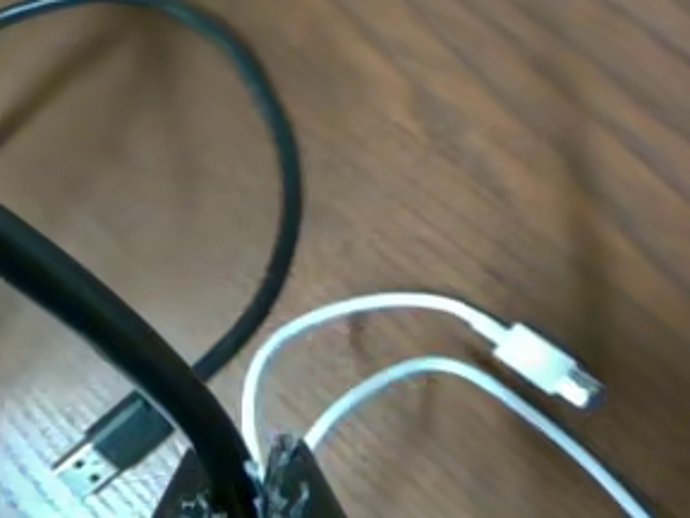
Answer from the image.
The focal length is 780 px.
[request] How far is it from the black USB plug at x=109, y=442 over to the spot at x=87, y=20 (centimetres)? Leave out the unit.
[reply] 13.0
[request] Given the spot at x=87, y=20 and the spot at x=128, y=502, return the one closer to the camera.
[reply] spot at x=128, y=502
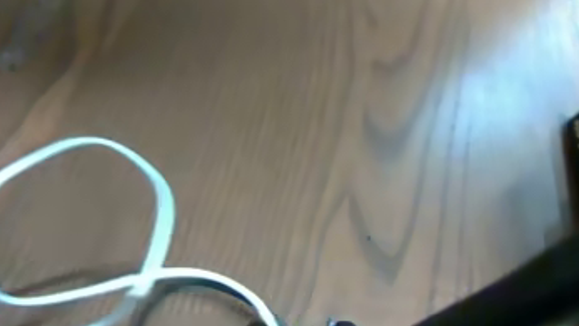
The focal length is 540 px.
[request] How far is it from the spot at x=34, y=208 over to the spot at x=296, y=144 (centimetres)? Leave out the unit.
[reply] 16.6
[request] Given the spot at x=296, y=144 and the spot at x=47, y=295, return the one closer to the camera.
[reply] spot at x=47, y=295
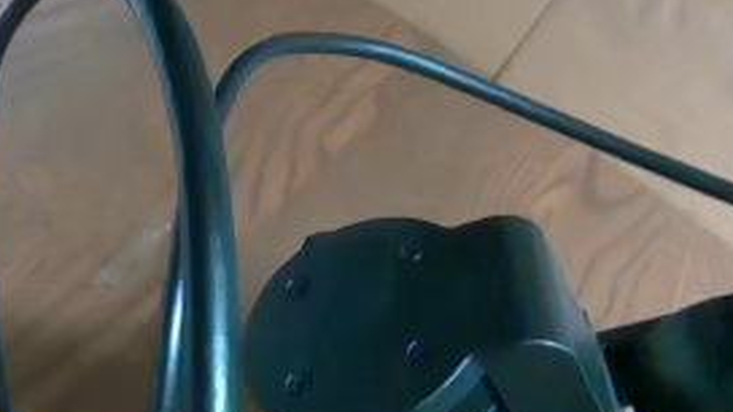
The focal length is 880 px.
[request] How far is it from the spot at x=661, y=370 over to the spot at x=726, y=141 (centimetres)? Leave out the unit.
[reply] 72.6
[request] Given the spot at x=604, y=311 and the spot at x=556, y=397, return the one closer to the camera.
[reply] spot at x=556, y=397
